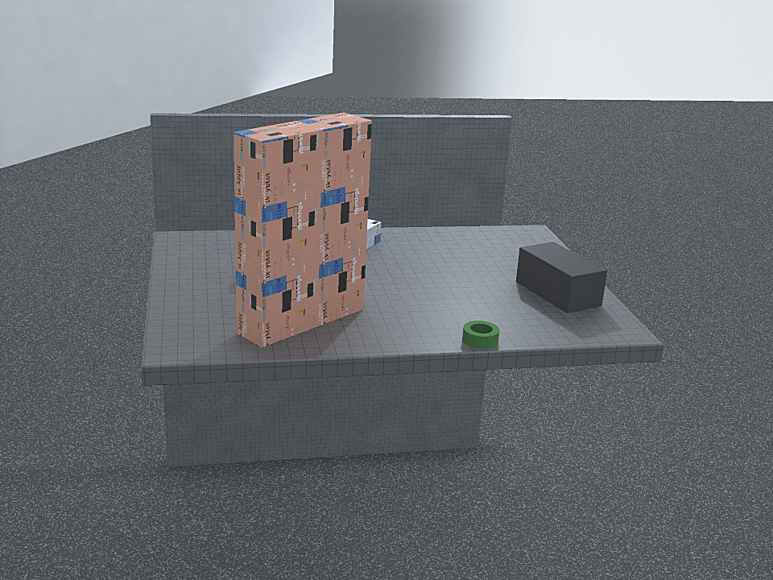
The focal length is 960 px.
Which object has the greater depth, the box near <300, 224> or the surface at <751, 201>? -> the surface at <751, 201>
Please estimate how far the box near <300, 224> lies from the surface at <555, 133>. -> 14.2 feet
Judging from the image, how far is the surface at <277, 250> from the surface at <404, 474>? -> 3.7 feet
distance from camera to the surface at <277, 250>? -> 4.2 feet
